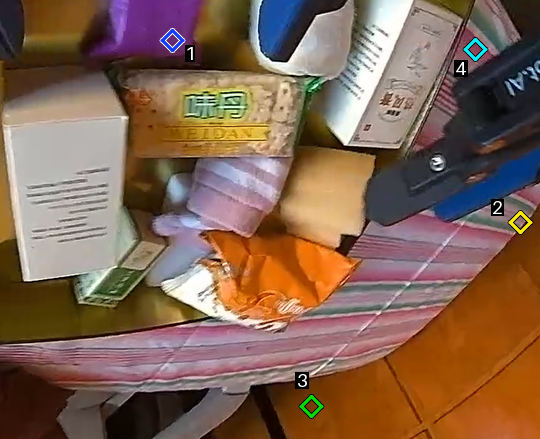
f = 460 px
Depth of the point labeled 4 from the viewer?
34.8 cm
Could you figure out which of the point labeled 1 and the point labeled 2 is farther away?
the point labeled 2
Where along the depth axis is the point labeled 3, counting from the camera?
115.4 cm
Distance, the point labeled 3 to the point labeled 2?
71.2 cm
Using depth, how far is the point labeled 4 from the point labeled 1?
28.6 cm
